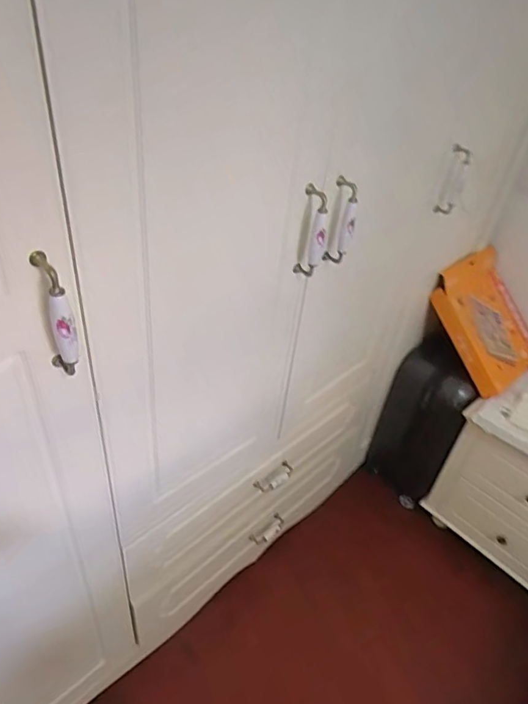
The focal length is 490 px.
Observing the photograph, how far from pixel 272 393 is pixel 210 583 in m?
0.648

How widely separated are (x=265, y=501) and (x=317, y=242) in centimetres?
78.1

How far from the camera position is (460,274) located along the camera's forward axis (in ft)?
4.285

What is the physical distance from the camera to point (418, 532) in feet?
5.377

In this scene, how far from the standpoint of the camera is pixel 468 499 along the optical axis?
4.807 ft

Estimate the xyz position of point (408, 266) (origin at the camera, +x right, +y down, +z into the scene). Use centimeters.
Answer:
(34.4, -20.3, 116.0)

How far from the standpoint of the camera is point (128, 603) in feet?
3.345

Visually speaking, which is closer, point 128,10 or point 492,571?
point 128,10

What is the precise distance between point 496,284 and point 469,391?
1.083ft

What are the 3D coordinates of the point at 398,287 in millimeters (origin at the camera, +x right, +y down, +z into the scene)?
(330, -157, 1188)

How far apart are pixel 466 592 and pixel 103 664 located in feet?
3.612

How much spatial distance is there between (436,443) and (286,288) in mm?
884

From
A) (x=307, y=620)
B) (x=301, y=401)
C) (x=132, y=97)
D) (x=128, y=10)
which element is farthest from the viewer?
(x=307, y=620)

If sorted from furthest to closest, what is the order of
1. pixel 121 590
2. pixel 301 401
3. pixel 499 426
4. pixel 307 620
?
pixel 307 620
pixel 499 426
pixel 301 401
pixel 121 590

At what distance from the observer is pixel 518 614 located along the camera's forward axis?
4.644 ft

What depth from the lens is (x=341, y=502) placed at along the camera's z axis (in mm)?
1708

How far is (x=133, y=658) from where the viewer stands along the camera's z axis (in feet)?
3.847

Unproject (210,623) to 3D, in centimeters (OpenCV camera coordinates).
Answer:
(-15.0, 75.9, 133.8)

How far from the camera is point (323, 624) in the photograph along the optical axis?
4.605 feet

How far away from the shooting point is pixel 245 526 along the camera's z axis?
1.250 metres

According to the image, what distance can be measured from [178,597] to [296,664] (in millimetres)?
431

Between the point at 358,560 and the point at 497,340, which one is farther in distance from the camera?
the point at 358,560

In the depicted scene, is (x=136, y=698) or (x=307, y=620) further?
(x=307, y=620)
